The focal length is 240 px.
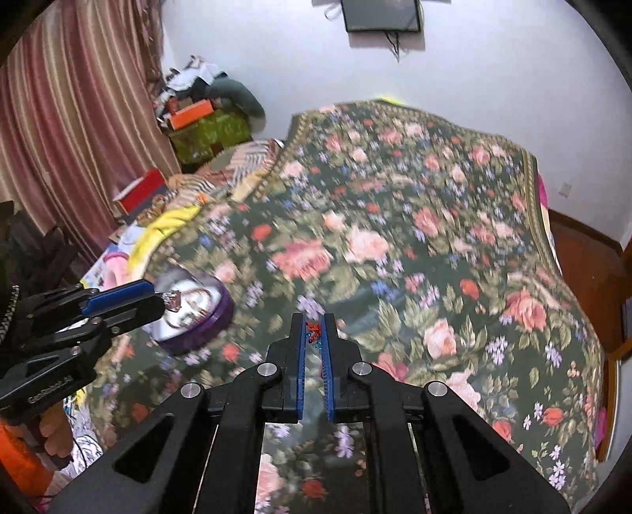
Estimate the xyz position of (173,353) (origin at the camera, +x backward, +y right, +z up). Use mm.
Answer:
(-226, -149, -101)

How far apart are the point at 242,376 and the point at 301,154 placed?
0.572 meters

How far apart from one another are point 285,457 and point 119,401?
0.670ft

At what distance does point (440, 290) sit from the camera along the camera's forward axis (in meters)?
0.213

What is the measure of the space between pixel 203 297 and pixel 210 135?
4.821ft

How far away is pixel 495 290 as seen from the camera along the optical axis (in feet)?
0.706

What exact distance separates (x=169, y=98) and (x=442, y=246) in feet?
6.114

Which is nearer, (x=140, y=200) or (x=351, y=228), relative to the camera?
(x=351, y=228)

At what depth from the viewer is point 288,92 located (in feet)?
4.347

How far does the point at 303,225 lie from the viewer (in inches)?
11.98

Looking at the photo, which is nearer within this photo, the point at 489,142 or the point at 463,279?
the point at 463,279

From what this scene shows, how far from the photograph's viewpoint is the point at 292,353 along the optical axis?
0.088 meters

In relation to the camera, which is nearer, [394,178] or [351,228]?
[351,228]

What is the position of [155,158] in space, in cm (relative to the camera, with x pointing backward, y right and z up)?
(-142.4, -112.2, 75.6)

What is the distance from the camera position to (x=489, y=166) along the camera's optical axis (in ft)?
1.546

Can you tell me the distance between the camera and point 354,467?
0.450ft

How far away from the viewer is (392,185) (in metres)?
0.405
